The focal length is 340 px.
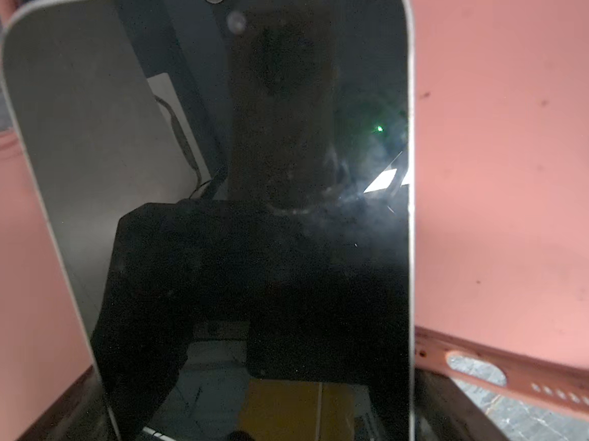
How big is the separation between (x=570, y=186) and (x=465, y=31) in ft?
0.101

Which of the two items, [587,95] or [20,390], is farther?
[20,390]

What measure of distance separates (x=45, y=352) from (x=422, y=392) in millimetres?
95

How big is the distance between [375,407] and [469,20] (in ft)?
0.234

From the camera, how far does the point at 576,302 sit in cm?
7.3

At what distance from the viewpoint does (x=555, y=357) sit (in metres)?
0.082

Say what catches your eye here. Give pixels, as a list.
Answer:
- phone [215,207]

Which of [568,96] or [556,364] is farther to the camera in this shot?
[556,364]

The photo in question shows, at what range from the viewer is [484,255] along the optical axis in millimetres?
74

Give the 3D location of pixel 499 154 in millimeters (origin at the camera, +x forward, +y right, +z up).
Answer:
(64, 36, 11)

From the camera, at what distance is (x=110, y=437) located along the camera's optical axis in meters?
0.073

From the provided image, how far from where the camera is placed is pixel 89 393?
7.1 centimetres

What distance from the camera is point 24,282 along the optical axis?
0.282ft

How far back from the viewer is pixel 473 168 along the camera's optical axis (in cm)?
6.6

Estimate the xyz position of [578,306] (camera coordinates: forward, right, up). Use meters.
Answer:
(0.073, 0.054, -0.015)

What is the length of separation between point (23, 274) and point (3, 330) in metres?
0.016

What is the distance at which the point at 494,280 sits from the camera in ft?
0.248
